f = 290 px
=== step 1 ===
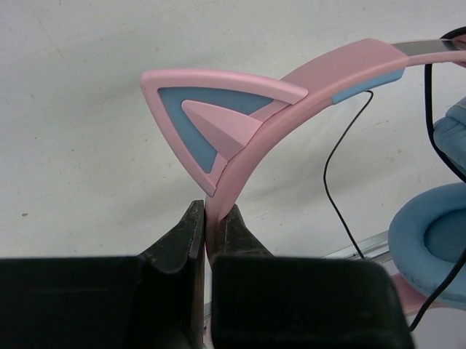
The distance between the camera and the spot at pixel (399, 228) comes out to 18.5 centimetres.
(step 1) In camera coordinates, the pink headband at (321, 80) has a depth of 9.1 centimetres.
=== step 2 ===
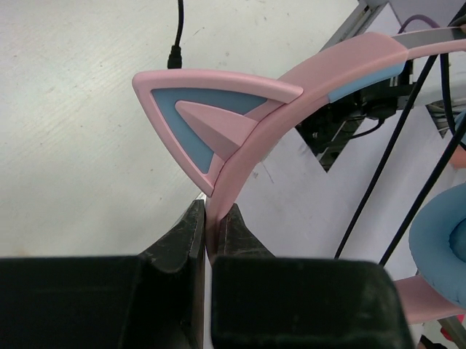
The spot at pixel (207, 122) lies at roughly 9.6 centimetres from the camera.
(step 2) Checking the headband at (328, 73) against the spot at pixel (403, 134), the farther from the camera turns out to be the spot at pixel (403, 134).
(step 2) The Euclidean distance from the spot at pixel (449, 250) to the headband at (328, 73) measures 14.2 centimetres.
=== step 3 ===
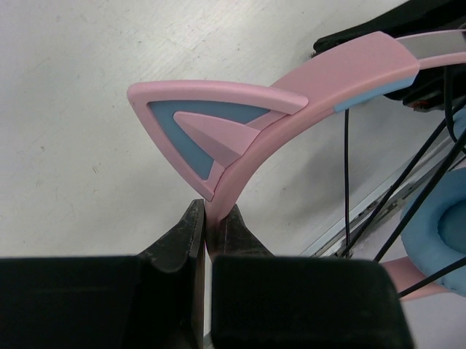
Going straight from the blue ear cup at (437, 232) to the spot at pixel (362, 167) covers 12.8 centimetres.
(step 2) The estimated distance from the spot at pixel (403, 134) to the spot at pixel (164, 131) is 68.5 centimetres.
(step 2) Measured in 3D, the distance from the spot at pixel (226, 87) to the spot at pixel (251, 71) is 37.4 centimetres.
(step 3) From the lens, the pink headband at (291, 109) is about 8.8 centimetres away.
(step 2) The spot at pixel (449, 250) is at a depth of 16.3 centimetres.
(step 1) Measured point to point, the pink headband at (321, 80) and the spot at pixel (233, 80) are 2.8 centimetres apart.
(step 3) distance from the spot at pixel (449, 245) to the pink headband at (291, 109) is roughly 14.9 centimetres
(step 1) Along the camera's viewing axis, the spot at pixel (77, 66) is 36.1 centimetres out.
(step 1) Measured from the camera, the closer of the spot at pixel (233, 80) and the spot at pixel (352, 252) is the spot at pixel (233, 80).
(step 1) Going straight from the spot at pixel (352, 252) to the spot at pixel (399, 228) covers 26.4 centimetres.
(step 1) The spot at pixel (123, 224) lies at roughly 38.6 centimetres from the camera.
